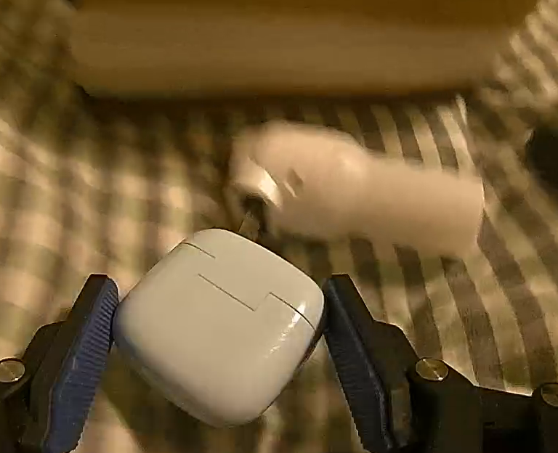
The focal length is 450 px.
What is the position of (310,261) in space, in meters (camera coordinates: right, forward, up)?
(0.013, 0.177, -0.014)

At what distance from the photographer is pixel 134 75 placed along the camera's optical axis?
0.559 ft

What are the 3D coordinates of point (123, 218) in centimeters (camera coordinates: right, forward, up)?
(-5.7, 15.8, 0.2)

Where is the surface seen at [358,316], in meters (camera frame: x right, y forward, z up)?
(0.019, 0.104, -0.021)

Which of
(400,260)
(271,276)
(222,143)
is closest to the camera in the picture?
(271,276)

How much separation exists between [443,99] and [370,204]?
0.341ft

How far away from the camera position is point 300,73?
192mm

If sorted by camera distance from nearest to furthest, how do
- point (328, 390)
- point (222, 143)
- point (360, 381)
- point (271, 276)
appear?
point (360, 381) → point (271, 276) → point (328, 390) → point (222, 143)

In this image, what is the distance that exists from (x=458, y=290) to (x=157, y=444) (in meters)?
0.113

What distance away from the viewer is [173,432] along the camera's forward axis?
12.0 cm

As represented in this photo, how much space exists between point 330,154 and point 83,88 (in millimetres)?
110

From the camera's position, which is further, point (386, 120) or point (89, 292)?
point (386, 120)

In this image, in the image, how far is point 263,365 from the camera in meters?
0.101

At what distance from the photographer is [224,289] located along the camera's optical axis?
111 millimetres

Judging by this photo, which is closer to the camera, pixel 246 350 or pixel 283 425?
pixel 246 350

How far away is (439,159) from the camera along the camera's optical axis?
207 mm

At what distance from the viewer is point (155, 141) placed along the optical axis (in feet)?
0.612

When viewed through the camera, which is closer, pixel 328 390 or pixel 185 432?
pixel 185 432

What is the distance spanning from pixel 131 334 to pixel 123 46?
0.365 ft

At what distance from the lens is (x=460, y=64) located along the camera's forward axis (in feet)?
0.694

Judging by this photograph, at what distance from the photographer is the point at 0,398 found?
6.6 cm

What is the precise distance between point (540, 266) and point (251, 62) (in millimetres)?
141

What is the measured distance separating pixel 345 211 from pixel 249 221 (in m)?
0.037
